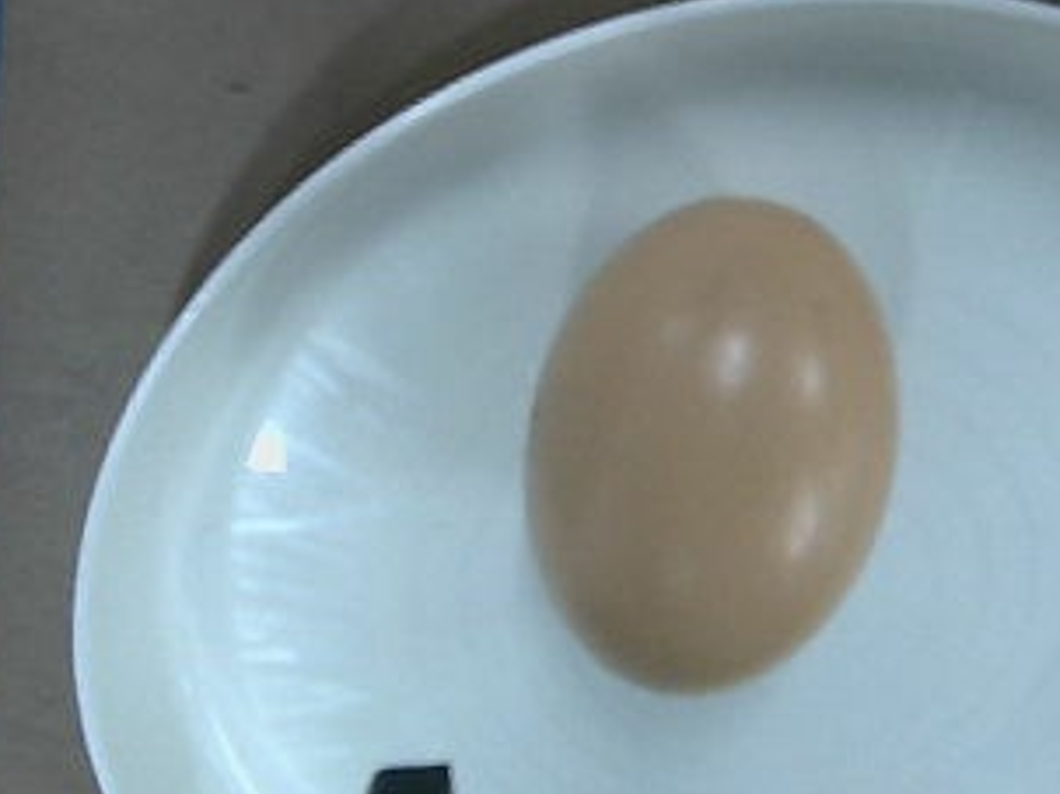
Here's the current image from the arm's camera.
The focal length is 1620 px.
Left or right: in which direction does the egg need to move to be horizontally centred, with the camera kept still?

Left.

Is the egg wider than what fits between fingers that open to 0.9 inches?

Yes.

